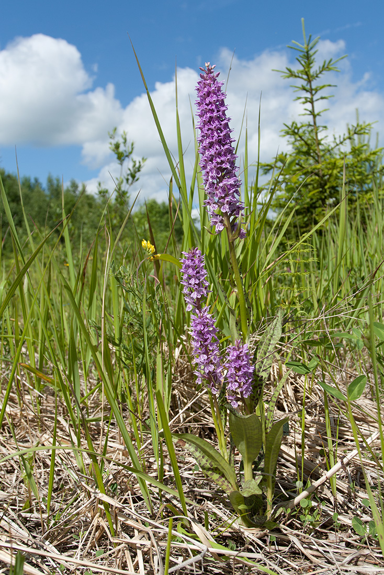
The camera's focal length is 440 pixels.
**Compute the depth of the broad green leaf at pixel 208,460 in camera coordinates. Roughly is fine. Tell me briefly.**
That's 0.37 meters.

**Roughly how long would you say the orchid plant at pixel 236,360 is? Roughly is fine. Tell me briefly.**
Probably 0.39 meters.

